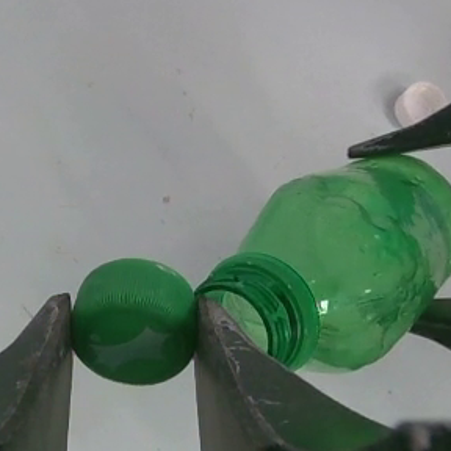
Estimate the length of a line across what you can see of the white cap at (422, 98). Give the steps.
True size ≈ 3.4 cm
Edges: (395, 115), (439, 89)
Size in pixels = √((439 − 395)² + (115 − 89)²) = 51 px
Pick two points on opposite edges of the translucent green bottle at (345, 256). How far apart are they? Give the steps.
True size ≈ 5.9 cm
Edges: (272, 198), (419, 315)
Size in pixels = √((419 − 272)² + (315 − 198)²) = 188 px
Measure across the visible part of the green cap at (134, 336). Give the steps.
True size ≈ 2.9 cm
Edges: (134, 259), (134, 384)
Size in pixels = 384 − 259 = 125 px
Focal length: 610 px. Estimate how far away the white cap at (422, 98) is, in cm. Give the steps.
Distance = focal length × true size ÷ size in pixels = 610 × 3.4 ÷ 51 = 40.7 cm
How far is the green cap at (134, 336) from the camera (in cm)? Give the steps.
Distance = focal length × true size ÷ size in pixels = 610 × 2.9 ÷ 125 = 14.2 cm
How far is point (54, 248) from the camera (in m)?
0.354
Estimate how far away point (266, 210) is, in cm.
18.8
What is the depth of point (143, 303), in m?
0.135
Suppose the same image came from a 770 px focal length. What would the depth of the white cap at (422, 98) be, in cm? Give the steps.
Distance = focal length × true size ÷ size in pixels = 770 × 3.4 ÷ 51 = 51.3 cm
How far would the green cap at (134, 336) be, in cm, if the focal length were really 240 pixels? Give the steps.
Distance = focal length × true size ÷ size in pixels = 240 × 2.9 ÷ 125 = 5.6 cm
